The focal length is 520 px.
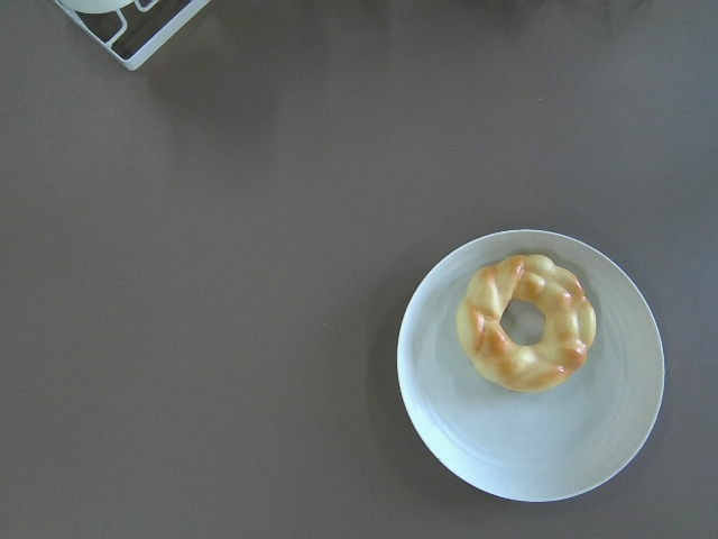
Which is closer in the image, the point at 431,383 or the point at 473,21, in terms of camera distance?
the point at 431,383

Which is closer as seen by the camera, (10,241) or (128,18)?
(10,241)

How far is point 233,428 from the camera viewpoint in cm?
39.2

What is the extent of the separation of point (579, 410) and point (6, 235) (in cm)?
46.8

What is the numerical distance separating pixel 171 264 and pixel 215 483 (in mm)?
170

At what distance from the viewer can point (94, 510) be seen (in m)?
0.379

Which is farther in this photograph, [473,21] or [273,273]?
[473,21]

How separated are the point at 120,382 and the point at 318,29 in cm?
33.2

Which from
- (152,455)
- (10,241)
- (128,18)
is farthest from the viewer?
(128,18)

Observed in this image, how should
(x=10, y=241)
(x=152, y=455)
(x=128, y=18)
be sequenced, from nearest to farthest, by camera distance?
(x=152, y=455) < (x=10, y=241) < (x=128, y=18)

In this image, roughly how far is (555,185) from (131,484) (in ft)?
1.326

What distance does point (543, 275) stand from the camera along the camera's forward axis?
392 mm

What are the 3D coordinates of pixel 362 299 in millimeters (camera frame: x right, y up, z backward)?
(3, -21, -412)

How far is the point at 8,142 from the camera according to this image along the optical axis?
42.6cm

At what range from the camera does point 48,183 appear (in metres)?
0.421

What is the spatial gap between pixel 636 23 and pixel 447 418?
0.382 m

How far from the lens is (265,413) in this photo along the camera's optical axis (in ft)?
1.294

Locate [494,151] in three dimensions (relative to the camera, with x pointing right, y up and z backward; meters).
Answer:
(0.112, 0.102, -0.436)

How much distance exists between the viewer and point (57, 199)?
16.49 inches

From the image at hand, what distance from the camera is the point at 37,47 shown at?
1.447ft

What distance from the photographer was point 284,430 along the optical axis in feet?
1.289

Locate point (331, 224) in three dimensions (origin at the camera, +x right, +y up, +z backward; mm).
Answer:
(-23, 39, -422)

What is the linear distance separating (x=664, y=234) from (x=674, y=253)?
0.057ft
